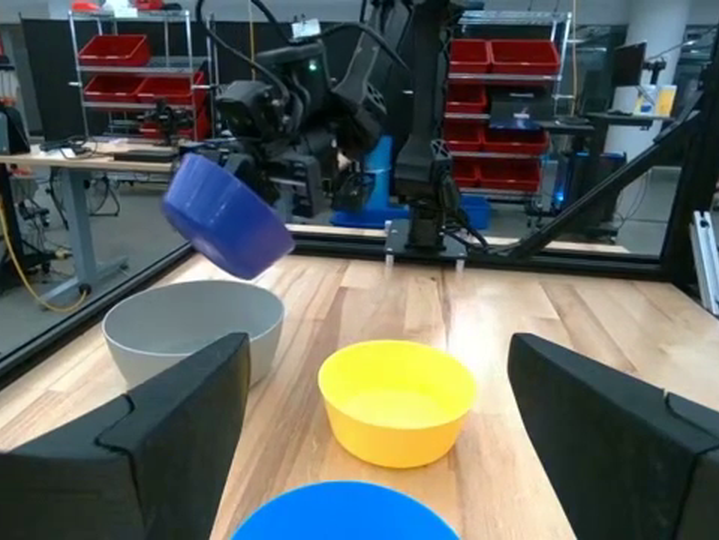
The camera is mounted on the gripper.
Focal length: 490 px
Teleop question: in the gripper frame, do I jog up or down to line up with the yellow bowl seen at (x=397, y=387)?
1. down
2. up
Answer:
1
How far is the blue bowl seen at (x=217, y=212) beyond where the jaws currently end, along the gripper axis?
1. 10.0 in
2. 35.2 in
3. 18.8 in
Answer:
1
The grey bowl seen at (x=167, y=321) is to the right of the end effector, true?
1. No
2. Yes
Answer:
1
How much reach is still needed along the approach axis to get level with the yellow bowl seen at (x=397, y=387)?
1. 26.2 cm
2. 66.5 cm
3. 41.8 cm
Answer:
1
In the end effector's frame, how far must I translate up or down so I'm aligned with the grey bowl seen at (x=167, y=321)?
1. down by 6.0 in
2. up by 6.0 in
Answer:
1
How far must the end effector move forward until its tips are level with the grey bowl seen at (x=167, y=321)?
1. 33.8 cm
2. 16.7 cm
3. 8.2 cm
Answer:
1
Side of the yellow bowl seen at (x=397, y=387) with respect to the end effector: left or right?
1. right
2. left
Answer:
1
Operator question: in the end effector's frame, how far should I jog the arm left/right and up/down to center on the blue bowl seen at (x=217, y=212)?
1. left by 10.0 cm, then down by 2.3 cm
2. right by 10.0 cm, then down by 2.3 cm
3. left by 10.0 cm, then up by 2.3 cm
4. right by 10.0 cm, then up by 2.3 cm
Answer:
1
